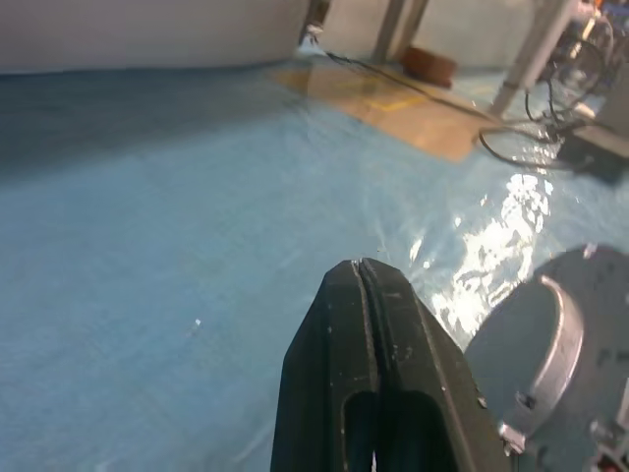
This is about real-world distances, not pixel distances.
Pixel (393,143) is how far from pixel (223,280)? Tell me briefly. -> My estimate is 36.3 cm.
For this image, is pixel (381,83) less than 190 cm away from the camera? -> Yes.
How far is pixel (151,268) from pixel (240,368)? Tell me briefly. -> 8.8 cm
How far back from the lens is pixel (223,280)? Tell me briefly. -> Around 24.3 cm.
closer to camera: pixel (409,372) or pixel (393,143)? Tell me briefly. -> Pixel (409,372) is in front.
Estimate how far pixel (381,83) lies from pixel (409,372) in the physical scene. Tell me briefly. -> My estimate is 84.6 cm.
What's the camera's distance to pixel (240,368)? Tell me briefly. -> Depth: 19.6 cm.
